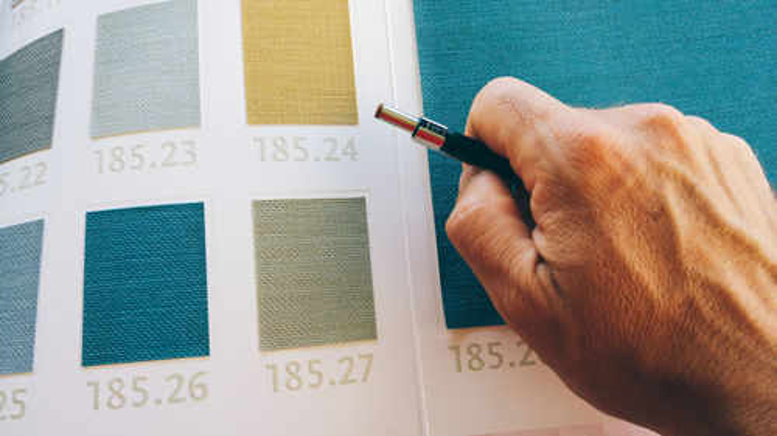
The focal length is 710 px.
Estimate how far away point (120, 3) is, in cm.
29.6
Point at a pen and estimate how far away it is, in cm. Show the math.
Location: (459, 151)
Edge pixels: (381, 103), (529, 196)
Apparent span = √((529 − 381)² + (196 − 103)²) = 175 px
Real span ≈ 6.5 cm
Distance from the camera = focal length × real span ÷ apparent span = 710 × 6.5 ÷ 175 = 26.4 cm
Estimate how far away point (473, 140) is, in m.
0.264
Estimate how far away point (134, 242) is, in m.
0.273
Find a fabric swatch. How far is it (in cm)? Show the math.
Location: (145, 284)
Edge pixels: (135, 360), (156, 207)
Apparent span = √((156 − 135)² + (360 − 207)²) = 154 px
Real span ≈ 5.9 cm
Distance from the camera = focal length × real span ÷ apparent span = 710 × 5.9 ÷ 154 = 27.2 cm
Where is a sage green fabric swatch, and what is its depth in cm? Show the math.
Location: (313, 272)
Edge pixels: (308, 199), (317, 345)
Apparent span = √((317 − 308)² + (345 − 199)²) = 146 px
Real span ≈ 5.6 cm
Distance from the camera = focal length × real span ÷ apparent span = 710 × 5.6 ÷ 146 = 27.2 cm
